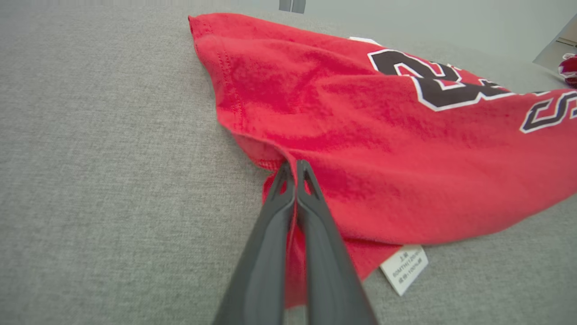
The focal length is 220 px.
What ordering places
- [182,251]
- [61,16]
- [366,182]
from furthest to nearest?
[61,16] → [366,182] → [182,251]

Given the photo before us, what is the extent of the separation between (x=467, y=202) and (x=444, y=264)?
3.9cm

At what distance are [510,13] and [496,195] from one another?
0.938m

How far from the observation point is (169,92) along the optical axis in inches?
6.51

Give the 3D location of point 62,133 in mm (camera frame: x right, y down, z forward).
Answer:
(-143, -13, 132)

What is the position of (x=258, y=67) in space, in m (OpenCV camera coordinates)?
(-0.021, -0.062, 0.154)

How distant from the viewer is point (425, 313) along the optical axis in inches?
4.32

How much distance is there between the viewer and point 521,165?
5.80 inches

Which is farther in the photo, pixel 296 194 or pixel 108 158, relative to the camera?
pixel 108 158

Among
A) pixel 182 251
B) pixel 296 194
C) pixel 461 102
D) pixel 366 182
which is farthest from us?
pixel 461 102

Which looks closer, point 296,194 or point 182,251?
point 296,194

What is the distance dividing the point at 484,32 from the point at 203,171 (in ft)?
3.333

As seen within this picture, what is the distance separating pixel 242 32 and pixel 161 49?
0.255 ft

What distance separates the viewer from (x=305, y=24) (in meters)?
0.291

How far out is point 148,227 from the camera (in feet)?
0.361

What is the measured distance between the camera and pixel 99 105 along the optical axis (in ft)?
0.487

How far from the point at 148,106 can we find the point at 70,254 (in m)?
0.100

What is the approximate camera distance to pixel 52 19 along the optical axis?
0.719 feet

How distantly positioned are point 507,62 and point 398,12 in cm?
40.1

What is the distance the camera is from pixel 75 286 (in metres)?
0.093

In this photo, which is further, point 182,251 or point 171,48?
point 171,48

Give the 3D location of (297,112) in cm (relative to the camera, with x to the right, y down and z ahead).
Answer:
(0.7, -3.1, 16.0)

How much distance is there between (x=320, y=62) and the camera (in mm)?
169
